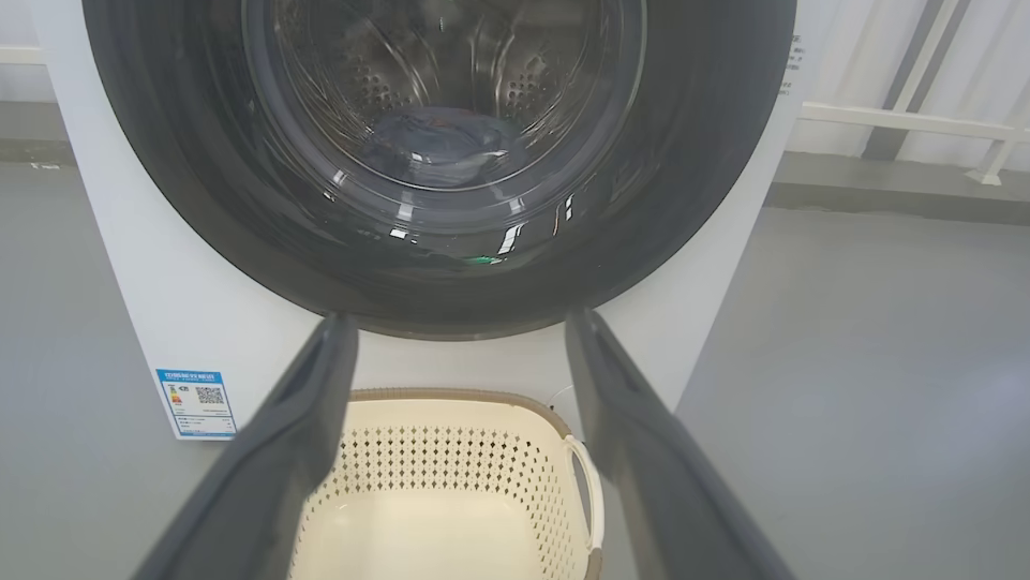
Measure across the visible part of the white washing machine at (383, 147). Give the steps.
Actual size ≈ 56.2 cm
Edge pixels: (73, 147), (782, 147)
Size in pixels = 782 − 73 = 709 px
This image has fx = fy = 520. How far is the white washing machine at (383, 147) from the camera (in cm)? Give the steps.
Depth = focal length × actual size ÷ size in pixels = 520 × 56.2 ÷ 709 = 41.2 cm
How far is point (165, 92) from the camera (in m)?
0.35
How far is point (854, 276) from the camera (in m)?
1.03
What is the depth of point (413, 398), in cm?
51.1
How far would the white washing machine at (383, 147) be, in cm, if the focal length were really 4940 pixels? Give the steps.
Depth = focal length × actual size ÷ size in pixels = 4940 × 56.2 ÷ 709 = 391.6 cm
